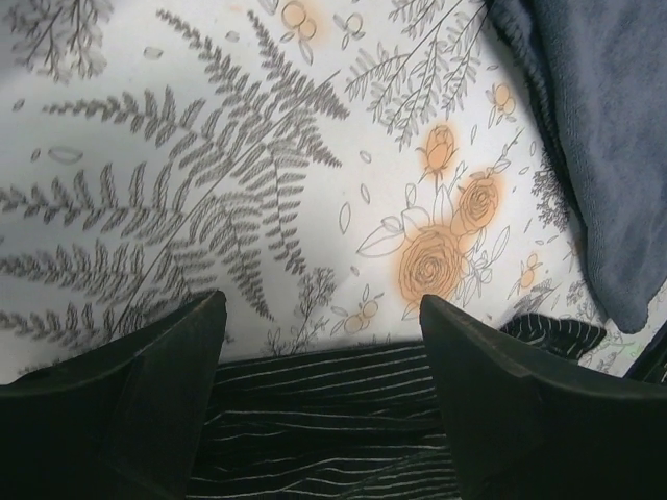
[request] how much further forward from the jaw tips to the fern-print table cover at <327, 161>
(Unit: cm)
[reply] 4.7 centimeters along the approach axis.
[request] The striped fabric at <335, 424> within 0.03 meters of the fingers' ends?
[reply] no
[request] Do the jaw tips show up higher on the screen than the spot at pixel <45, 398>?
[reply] Yes.
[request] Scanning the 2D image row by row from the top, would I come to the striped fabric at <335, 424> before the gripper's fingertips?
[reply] No.
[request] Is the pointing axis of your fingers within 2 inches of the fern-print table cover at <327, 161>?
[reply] yes
